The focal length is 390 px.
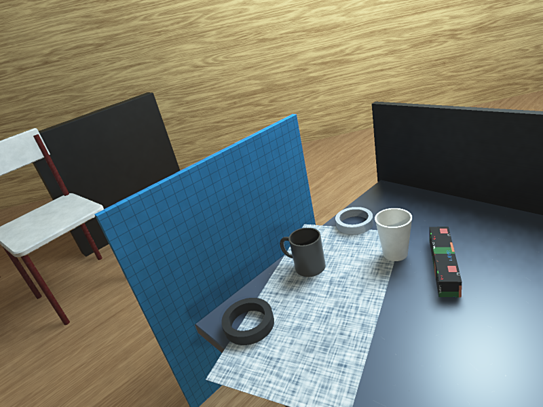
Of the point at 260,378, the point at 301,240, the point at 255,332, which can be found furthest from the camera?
the point at 301,240

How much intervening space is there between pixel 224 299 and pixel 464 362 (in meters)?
0.870

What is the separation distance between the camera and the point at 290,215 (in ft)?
4.916

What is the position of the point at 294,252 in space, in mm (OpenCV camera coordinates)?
(53, 110, 882)

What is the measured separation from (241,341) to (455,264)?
0.452m

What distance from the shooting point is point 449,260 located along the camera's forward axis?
2.621ft

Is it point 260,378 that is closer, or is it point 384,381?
point 384,381

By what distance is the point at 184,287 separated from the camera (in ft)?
4.042

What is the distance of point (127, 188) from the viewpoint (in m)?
2.558

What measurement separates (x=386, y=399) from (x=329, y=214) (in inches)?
68.84

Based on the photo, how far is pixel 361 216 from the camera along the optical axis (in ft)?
3.517

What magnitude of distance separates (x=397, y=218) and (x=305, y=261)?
235 mm

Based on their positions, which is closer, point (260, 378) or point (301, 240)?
point (260, 378)

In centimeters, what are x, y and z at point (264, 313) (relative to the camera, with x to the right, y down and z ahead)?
(-1.5, 23.3, 82.4)

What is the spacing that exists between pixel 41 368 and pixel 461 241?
1786 millimetres

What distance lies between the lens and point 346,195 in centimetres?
249.4

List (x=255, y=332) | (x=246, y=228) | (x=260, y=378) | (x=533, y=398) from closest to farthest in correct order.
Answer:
(x=533, y=398) < (x=260, y=378) < (x=255, y=332) < (x=246, y=228)

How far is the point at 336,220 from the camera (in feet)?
3.417

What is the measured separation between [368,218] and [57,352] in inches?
62.54

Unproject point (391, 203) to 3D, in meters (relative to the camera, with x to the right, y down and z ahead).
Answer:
(0.339, -0.001, 1.105)

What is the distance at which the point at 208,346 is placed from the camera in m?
1.366

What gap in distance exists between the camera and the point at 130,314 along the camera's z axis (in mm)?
1912
